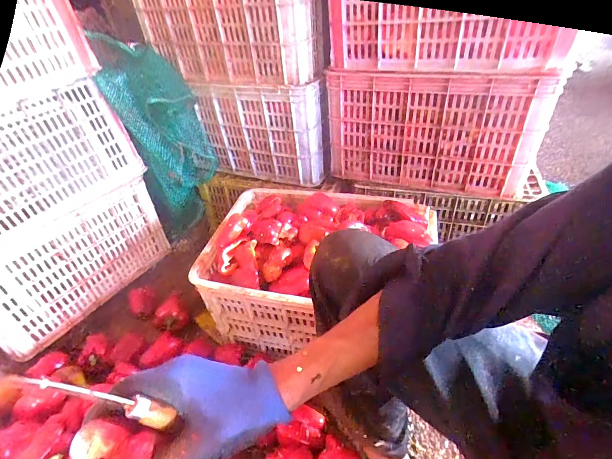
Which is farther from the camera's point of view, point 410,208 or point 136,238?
point 136,238

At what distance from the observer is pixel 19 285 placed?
81.6 cm

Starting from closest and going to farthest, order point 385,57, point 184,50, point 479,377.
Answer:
point 479,377
point 385,57
point 184,50

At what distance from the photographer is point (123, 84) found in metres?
0.886

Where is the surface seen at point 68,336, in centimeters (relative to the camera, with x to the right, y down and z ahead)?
(-69.0, 31.1, 97.0)

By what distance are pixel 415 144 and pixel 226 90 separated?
537 millimetres

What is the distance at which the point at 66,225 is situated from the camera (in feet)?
2.889

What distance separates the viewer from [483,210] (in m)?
0.887

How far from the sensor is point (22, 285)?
32.39 inches

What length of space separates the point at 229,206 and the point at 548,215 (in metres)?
1.035

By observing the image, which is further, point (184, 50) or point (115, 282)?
point (115, 282)

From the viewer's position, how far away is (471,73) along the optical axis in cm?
70.2

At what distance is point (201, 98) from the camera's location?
96.4 centimetres

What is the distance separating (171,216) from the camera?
1.224 m

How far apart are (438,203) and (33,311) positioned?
43.24 inches

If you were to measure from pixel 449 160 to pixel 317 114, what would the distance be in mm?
360

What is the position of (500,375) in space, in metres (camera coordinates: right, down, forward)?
(0.216, 0.162, 0.373)

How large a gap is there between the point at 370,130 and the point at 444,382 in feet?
2.124

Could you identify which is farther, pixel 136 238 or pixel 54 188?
pixel 136 238

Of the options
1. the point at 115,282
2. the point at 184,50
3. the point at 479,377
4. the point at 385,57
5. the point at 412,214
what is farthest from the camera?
the point at 115,282

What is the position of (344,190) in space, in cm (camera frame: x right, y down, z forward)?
(11.7, -11.7, 100.4)

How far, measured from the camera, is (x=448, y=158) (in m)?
0.813

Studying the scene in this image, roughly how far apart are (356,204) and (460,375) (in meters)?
0.541
